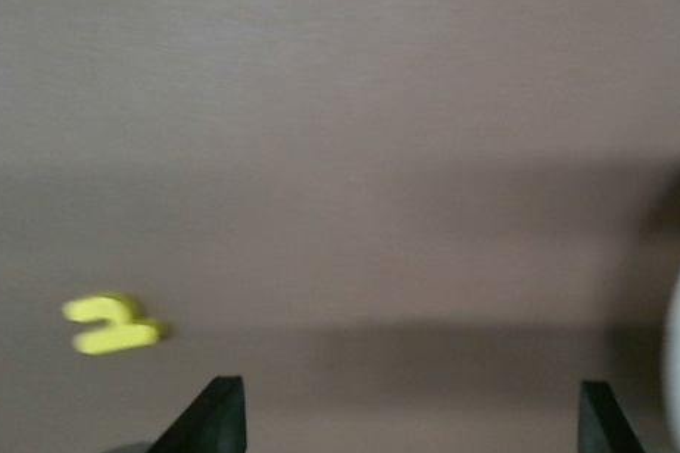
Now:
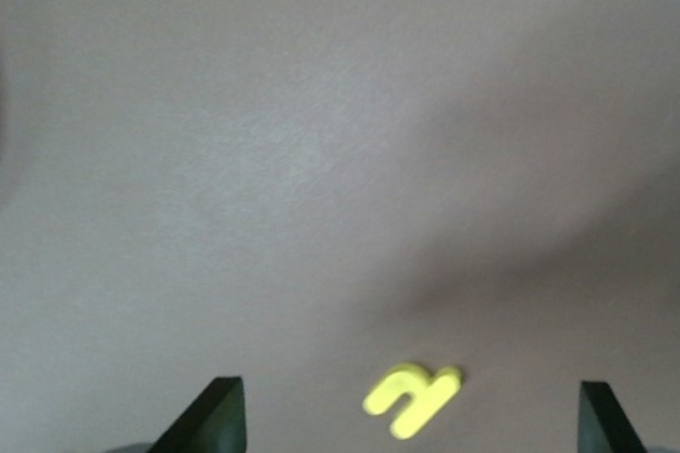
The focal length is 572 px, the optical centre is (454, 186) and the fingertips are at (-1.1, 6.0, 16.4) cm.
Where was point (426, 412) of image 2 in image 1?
[114, 343]
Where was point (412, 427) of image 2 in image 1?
[95, 347]
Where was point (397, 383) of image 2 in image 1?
[101, 307]
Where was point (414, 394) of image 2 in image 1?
[112, 323]
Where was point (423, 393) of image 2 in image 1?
[120, 327]
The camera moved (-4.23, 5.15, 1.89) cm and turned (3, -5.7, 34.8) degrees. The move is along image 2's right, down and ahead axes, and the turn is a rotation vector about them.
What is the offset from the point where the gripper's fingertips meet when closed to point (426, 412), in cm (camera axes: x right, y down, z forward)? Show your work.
Same point in image 1: (114, 343)
Lens distortion: small
With the camera's turn undone = (114, 343) rotated by (-3, 5.7, -34.8) degrees = (330, 514)
Parallax in y = 514 - 412 = 102 px
Pixels from centre = 514 - 186 = 328 px
Depth = (focal length * move down - pixels from centre * move ahead) / parallax = (572 * 5.15 - 328 * 1.89) / 102 = (2945.8 - 619.92) / 102 = 2325.88 / 102 = 22.8 cm
Right of the camera = (x - centre x) * depth / focal length = (426 - 454) * 22.8 / 572 = -1.1 cm
Down from the camera = (y - centre y) * depth / focal length = (412 - 186) * 22.8 / 572 = 9.0 cm
Offset = (right, down, depth) - fingertips = (-1.1, 9.0, 22.8) - (-1.1, 6.0, 16.4) = (0.0, 3.0, 6.4) cm
Would closing now pinch that exact spot? no
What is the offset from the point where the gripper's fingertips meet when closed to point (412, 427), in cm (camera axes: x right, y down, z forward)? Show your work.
Same point in image 1: (95, 347)
Lens distortion: small
With the camera's turn undone = (95, 347) rotated by (-3, 5.7, -34.8) degrees = (317, 528)
Parallax in y = 528 - 427 = 101 px
Pixels from centre = 528 - 186 = 342 px
Depth = (focal length * move down - pixels from centre * move ahead) / parallax = (572 * 5.15 - 342 * 1.89) / 101 = (2945.8 - 646.38) / 101 = 2299.42 / 101 = 22.8 cm
Right of the camera = (x - centre x) * depth / focal length = (412 - 454) * 22.8 / 572 = -1.7 cm
Down from the camera = (y - centre y) * depth / focal length = (427 - 186) * 22.8 / 572 = 9.6 cm
Offset = (right, down, depth) - fingertips = (-1.7, 9.6, 22.8) - (-1.1, 6.0, 16.4) = (-0.6, 3.6, 6.4) cm
Would closing now pinch that exact spot? no
